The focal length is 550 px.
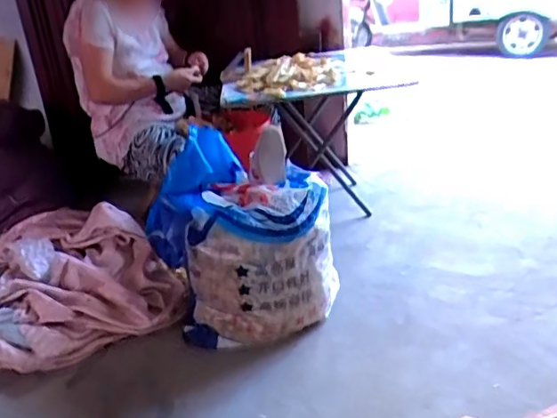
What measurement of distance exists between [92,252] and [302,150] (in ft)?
2.678

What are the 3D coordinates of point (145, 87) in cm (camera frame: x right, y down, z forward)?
(-45.1, -41.1, 185.6)

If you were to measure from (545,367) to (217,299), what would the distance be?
0.735 metres

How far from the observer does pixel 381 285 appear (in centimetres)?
151.1

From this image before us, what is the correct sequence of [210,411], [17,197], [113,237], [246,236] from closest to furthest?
[210,411] → [246,236] → [113,237] → [17,197]

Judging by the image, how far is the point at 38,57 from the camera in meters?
2.455

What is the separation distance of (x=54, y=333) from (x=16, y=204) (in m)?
0.899

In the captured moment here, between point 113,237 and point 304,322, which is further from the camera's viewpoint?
point 113,237

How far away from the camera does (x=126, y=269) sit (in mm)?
1523

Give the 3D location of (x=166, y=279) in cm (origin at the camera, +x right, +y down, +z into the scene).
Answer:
(-30.8, 19.5, 151.2)

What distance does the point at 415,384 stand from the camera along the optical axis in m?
1.165

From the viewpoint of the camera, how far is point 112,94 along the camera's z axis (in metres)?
1.822

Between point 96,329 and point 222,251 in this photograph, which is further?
point 96,329

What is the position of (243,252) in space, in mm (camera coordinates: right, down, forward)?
(-77, 95, 1204)

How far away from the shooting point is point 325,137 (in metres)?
2.071

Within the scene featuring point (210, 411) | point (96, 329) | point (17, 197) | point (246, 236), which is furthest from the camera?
point (17, 197)

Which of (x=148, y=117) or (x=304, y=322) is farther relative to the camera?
(x=148, y=117)

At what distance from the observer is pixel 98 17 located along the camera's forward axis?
1.726 m

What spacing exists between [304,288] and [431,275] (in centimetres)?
47.5

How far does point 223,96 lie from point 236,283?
756 millimetres

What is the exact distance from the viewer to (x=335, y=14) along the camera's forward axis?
6.425 ft

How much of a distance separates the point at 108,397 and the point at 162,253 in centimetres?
46.6

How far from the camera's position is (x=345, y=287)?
1513 mm
